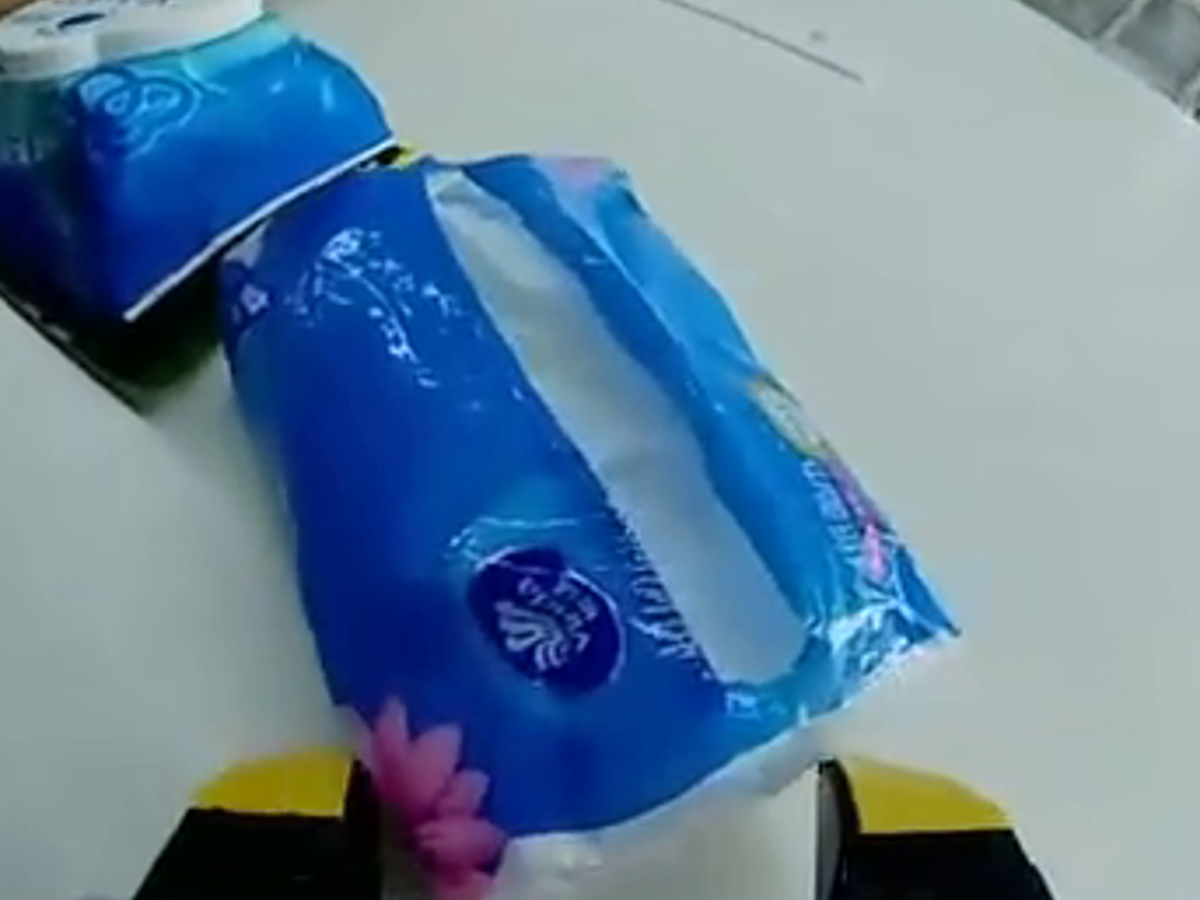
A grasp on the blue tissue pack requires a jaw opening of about 8.0 cm.
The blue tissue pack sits 9.1 cm from the camera.
